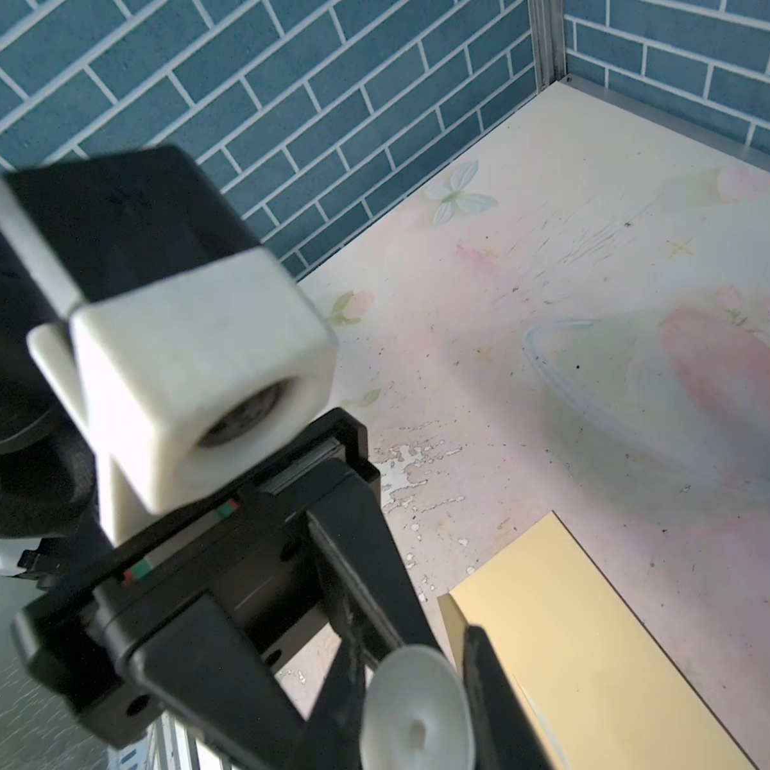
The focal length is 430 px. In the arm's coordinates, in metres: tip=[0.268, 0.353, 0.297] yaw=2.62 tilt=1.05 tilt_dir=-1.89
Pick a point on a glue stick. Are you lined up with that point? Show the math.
Glue stick: at (416, 717)
Where the gripper would land if lowered vertically: (404, 651)
Offset right in the picture ≈ 0.005 m
Offset up in the picture ≈ -0.011 m
Picture right, in the arm's axes = (cos(yaw), sin(yaw)) = (cos(2.62), sin(2.62)) = (-0.867, 0.498)
Picture up, in the arm's axes = (-sin(yaw), cos(yaw)) = (-0.498, -0.867)
Move = offset right × picture right + offset up × picture up = 0.005 × (-0.867, 0.498) + (-0.011) × (-0.498, -0.867) = (0.001, 0.012) m
New position = tip + move = (0.268, 0.353) + (0.001, 0.012) = (0.269, 0.365) m
Length of the move = √(0.001² + 0.012²) = 0.012 m
Lined up (within 0.02 m)? 0.012 < 0.02, so yes
